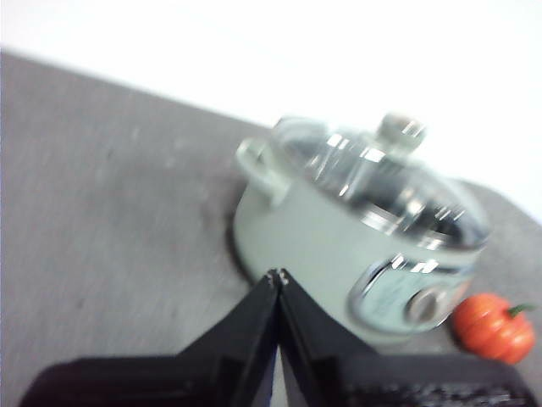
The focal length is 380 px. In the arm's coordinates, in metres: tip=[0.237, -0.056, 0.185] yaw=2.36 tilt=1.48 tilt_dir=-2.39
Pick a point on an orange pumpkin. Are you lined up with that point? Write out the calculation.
Orange pumpkin: pixel (495, 331)
Where the gripper would land if lowered vertically: below the picture
Error right in the picture ~ 0.301 m
Error up in the picture ~ 0.205 m
Picture right, in the arm's axes = (cos(yaw), sin(yaw)) = (cos(2.36), sin(2.36)) = (-0.710, 0.704)
Picture up, in the arm's axes = (-sin(yaw), cos(yaw)) = (-0.704, -0.710)
Move = error right * picture right + error up * picture up = 0.301 * (-0.710, 0.704) + 0.205 * (-0.704, -0.710) = (-0.358, 0.066) m
Target = tip + move = (0.237, -0.056) + (-0.358, 0.066) = (-0.121, 0.010) m
Length of the move = sqrt((-0.358)**2 + 0.066**2) = 0.364 m
Lined up (within 0.02 m)? 0.364 >= 0.02, so no
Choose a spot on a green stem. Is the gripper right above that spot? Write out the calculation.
Green stem: pixel (523, 307)
Where the gripper would land if lowered vertically: below the picture
Error right in the picture ~ 0.338 m
Error up in the picture ~ 0.233 m
Picture right, in the arm's axes = (cos(yaw), sin(yaw)) = (cos(2.36), sin(2.36)) = (-0.710, 0.704)
Picture up, in the arm's axes = (-sin(yaw), cos(yaw)) = (-0.704, -0.710)
Move = error right * picture right + error up * picture up = 0.338 * (-0.710, 0.704) + 0.233 * (-0.704, -0.710) = (-0.404, 0.073) m
Target = tip + move = (0.237, -0.056) + (-0.404, 0.073) = (-0.167, 0.017) m
Length of the move = sqrt((-0.404)**2 + 0.073**2) = 0.411 m
Lined up (within 0.02 m)? 0.411 >= 0.02, so no
